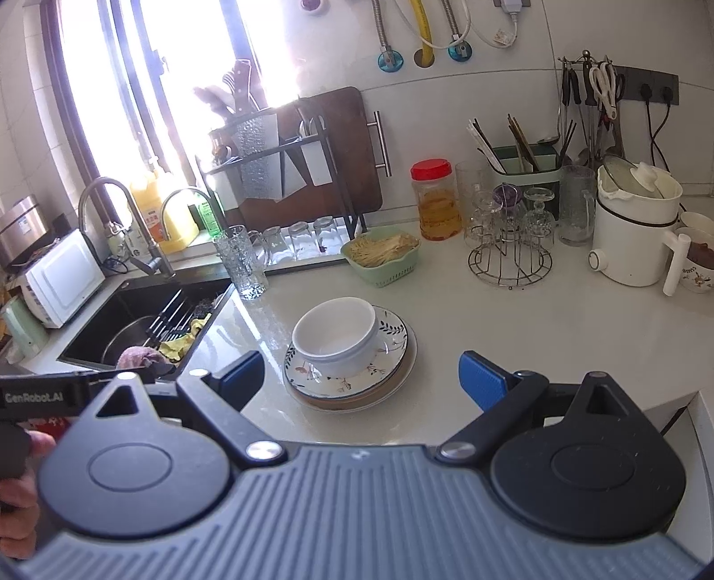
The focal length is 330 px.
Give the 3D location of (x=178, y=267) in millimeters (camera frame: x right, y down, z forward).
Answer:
(-628, -20, 1010)

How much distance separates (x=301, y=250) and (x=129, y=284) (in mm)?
779

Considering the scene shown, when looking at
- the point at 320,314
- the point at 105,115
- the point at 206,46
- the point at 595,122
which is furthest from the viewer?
the point at 105,115

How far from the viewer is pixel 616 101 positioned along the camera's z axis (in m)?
0.473

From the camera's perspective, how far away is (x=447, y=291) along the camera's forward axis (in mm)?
584

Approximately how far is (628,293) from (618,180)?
0.199 meters

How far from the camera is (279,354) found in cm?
55.2

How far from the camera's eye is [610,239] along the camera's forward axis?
0.448 metres

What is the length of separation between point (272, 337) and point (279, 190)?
314 millimetres

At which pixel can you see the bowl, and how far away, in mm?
[336,336], 490 mm

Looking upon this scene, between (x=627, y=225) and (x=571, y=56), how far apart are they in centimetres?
44.5

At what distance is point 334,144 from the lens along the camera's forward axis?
0.672 meters

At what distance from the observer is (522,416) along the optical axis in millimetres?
66

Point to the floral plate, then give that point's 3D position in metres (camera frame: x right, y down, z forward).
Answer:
(392,340), at (0.045, 0.097, 0.470)

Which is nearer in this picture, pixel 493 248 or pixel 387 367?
pixel 387 367

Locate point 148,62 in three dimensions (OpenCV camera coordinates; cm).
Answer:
(-70.6, -70.2, 75.5)

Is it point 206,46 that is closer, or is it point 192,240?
point 206,46

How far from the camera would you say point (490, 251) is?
0.647 metres

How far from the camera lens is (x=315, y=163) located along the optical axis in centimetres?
62.7
